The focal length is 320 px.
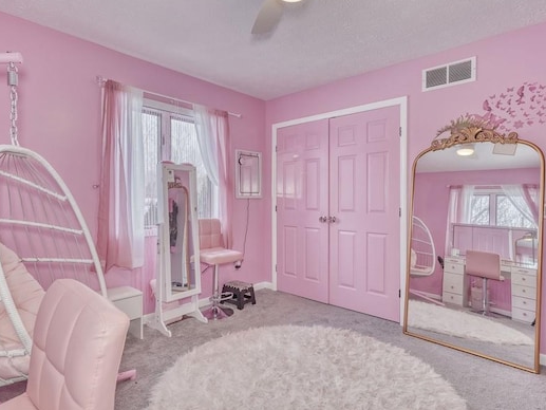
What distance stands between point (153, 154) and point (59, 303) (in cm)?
226

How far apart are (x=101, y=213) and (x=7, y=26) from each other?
1.51 m

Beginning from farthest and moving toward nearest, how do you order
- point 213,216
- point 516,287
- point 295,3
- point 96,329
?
point 213,216 > point 516,287 > point 295,3 > point 96,329

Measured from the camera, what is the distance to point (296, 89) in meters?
3.90

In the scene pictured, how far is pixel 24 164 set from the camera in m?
2.42

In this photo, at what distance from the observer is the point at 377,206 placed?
335 centimetres

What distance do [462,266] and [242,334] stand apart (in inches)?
78.0

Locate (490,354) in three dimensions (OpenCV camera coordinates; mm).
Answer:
(1688, 1159, 2543)

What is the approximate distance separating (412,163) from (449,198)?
47 cm

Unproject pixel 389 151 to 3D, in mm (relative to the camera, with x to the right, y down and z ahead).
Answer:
(1170, -541, 3253)

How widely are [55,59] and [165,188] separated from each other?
1313 millimetres

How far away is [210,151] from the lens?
357 centimetres

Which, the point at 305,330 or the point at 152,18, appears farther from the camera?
the point at 305,330

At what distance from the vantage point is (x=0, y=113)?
89.7 inches

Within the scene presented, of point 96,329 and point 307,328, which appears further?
point 307,328

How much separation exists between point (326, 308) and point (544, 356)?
72.9 inches

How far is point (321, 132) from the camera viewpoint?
378 centimetres

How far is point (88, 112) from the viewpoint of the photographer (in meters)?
2.69

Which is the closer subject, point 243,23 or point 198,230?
point 243,23

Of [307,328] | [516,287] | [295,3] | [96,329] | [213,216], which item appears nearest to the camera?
[96,329]

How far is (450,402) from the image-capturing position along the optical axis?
1.93 metres

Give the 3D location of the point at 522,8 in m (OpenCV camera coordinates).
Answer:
(1.74, -1.37, 2.25)

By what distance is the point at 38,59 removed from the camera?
2.41 metres
